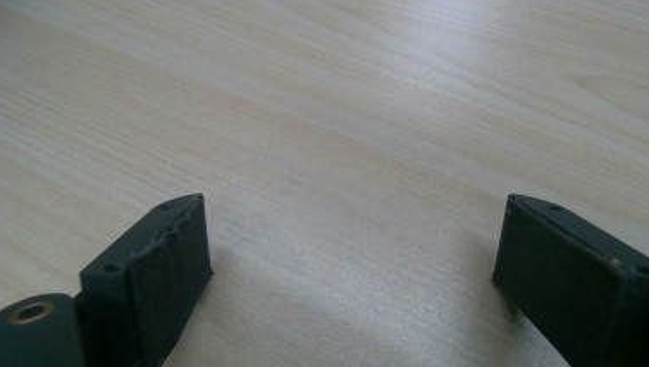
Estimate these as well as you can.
- Estimate the camera's range to point (307, 188). Tell me briefly.
- Roughly 11.9 centimeters.
- Is point (69, 30) or point (4, 248) the nearer one? Tell me briefly.
- Closer: point (4, 248)
- what's the real distance point (539, 45) to point (417, 345)
Tell me briefly.
- ~12.9 centimeters
- How far does the camera sit from point (398, 74)? Tell me briefly.
- Looks like 14.3 centimeters.
- Along the viewing direction, how far away is point (539, 45)? Tell me briefly.
- 15.2 centimeters or so.
